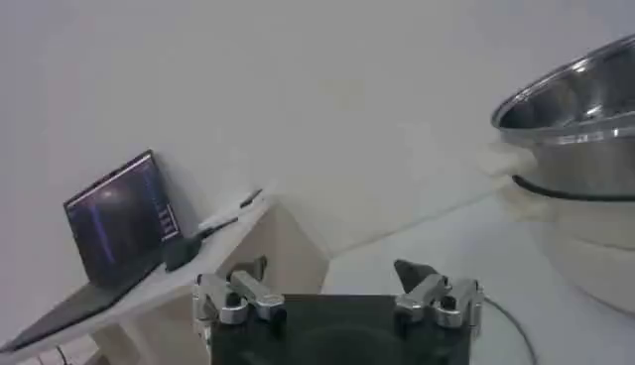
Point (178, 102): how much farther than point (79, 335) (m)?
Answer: 0.185
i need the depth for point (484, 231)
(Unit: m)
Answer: 0.588
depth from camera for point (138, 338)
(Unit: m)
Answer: 0.875
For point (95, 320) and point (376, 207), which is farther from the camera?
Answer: point (376, 207)
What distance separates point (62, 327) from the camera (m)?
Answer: 0.614
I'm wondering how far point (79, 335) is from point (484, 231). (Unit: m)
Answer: 0.759
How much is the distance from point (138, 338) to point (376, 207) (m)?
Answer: 0.726
